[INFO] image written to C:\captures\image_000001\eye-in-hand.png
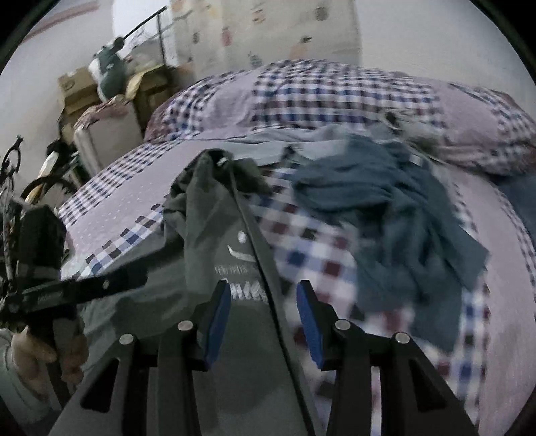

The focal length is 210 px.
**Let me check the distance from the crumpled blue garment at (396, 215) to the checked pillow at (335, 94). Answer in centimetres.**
48.5 centimetres

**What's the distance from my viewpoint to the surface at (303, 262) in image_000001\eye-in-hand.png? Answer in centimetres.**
26.8 centimetres

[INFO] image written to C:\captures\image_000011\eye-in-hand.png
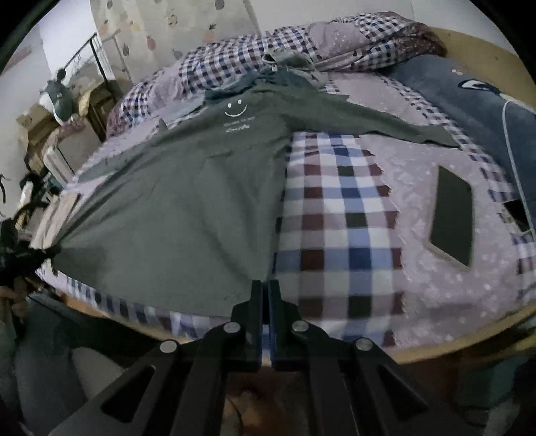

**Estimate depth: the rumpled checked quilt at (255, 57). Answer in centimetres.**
65.4 centimetres

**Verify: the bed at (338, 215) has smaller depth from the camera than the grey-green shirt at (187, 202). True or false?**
true

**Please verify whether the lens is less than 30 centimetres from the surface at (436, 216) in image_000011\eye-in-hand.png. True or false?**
true

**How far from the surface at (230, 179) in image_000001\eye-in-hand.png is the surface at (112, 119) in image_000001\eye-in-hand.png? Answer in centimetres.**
114.6 centimetres

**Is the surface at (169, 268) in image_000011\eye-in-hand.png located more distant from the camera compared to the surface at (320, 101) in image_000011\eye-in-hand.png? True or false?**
false

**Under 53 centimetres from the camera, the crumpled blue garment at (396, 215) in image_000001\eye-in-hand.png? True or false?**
true

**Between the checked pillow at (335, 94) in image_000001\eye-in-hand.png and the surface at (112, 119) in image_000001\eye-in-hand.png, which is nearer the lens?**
the checked pillow at (335, 94) in image_000001\eye-in-hand.png

